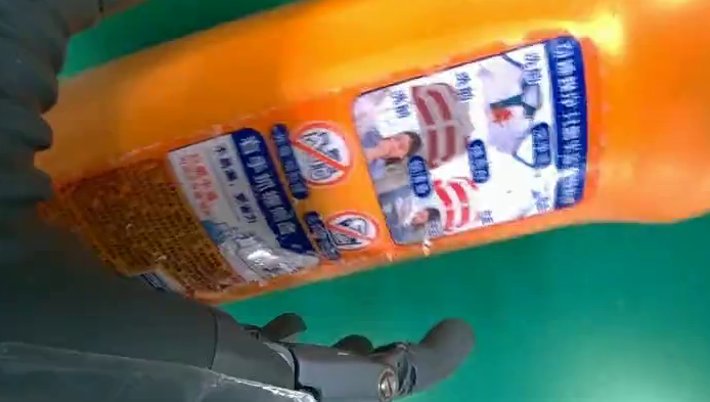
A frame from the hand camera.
Q1. the depth at pixel <346, 62>?
A1. 12.3 cm

Q2. the depth at pixel <154, 133>?
A2. 13.1 cm

Q3. the depth at pixel <312, 73>?
A3. 12.4 cm

Q4. the depth at pixel <215, 108>?
A4. 12.9 cm

Q5. the depth at pixel <358, 71>?
A5. 12.2 cm

Q6. the depth at pixel <588, 30>?
A6. 11.6 cm

